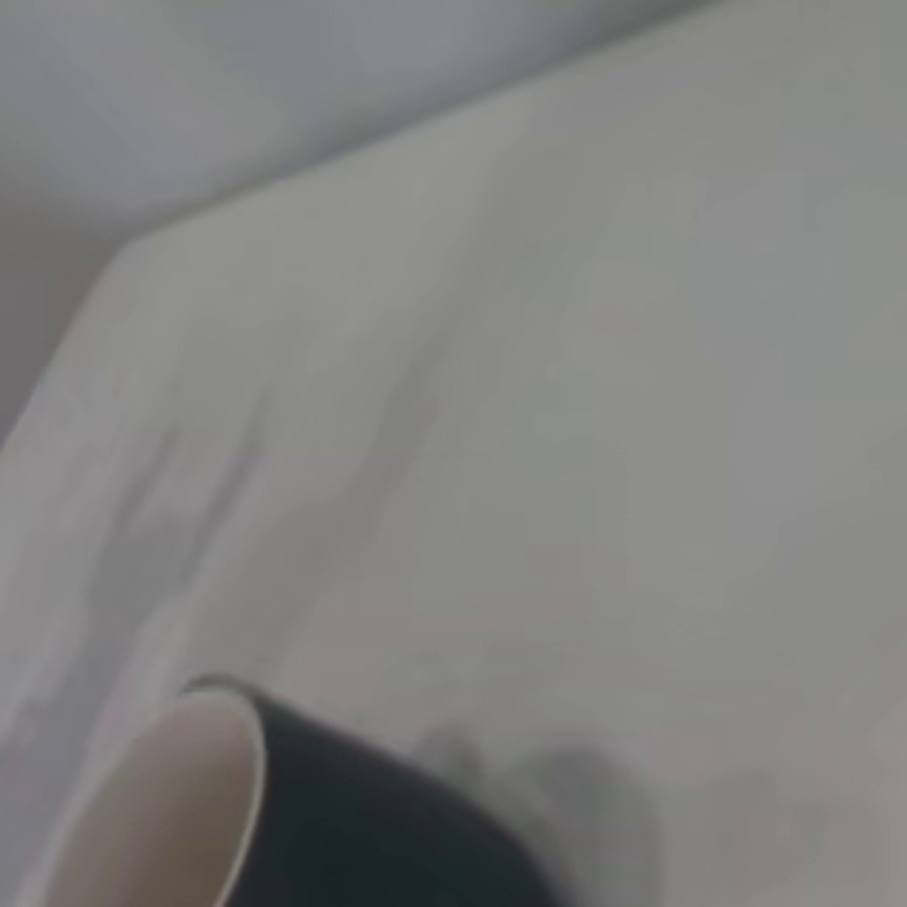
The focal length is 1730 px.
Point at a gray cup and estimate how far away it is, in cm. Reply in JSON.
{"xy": [261, 868], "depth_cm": 31.7}
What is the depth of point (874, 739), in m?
0.334
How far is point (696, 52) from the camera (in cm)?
54.3
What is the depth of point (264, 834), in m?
0.321
